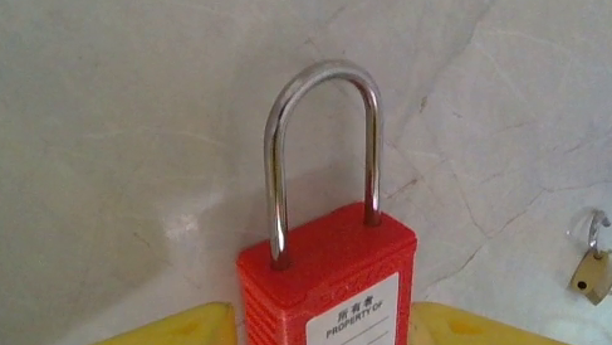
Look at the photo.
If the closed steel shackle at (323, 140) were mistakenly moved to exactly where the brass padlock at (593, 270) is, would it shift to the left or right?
Right
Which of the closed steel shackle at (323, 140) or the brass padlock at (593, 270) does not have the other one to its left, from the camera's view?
The closed steel shackle
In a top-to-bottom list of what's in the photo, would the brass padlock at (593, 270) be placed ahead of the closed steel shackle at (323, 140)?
No
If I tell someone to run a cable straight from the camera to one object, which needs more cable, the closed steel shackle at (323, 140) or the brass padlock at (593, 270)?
The brass padlock
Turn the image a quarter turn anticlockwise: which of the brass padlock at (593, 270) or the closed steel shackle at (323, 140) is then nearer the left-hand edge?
The closed steel shackle
